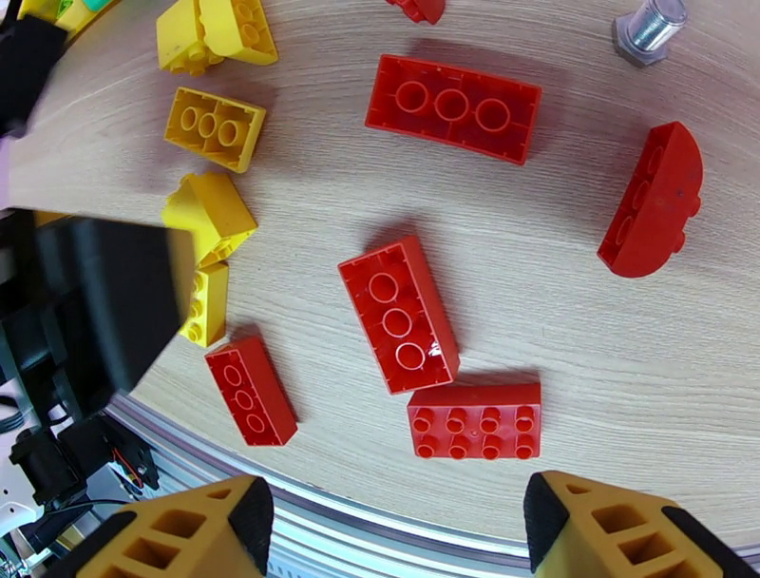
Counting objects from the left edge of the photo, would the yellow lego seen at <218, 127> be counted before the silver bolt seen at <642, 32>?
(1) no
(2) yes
(2)
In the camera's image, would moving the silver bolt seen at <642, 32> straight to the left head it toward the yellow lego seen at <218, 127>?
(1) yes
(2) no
(1)
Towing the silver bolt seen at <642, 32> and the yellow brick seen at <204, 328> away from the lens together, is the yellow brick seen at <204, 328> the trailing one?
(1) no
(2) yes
(1)
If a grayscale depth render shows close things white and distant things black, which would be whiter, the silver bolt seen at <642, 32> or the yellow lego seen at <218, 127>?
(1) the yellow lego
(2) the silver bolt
(2)
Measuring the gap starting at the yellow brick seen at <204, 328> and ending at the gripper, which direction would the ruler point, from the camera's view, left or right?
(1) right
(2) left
(1)
